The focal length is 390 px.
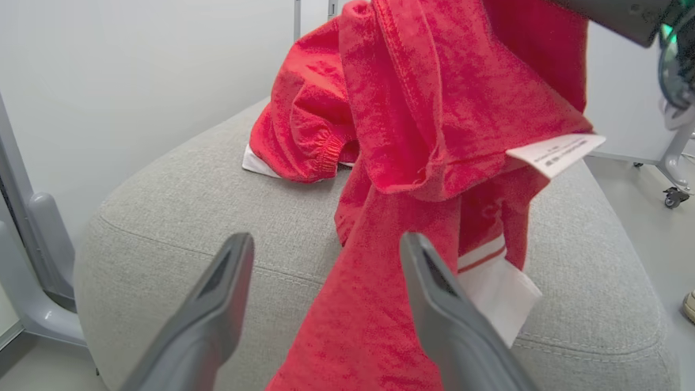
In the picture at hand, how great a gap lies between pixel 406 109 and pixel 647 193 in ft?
4.75

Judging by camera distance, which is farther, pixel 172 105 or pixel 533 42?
pixel 172 105

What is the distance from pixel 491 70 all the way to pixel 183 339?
0.15 meters

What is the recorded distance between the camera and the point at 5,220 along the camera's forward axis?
0.50 m

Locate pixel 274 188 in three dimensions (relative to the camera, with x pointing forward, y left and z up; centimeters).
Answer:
(36.6, 7.0, 0.6)

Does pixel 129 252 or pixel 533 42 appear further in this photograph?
pixel 129 252

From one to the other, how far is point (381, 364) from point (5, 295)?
0.60 m

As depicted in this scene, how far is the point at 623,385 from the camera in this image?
249 mm

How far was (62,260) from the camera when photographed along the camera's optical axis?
0.59 m

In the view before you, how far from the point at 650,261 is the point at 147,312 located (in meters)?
1.10

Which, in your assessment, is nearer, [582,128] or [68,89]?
[582,128]

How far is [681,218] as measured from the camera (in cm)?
113.5

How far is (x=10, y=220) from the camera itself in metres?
0.51

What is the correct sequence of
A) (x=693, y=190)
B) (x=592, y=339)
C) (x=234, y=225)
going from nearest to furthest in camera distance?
(x=592, y=339) → (x=234, y=225) → (x=693, y=190)

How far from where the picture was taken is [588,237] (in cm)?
33.5

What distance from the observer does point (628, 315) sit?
27.6 cm

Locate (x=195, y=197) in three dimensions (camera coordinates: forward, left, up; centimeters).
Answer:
(36.1, 14.3, -0.2)

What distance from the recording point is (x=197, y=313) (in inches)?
2.93

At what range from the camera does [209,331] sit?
0.241 feet

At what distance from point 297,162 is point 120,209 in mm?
178

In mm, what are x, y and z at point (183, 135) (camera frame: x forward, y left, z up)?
(866, 369, 134)

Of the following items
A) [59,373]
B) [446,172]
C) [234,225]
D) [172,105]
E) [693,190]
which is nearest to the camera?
[446,172]
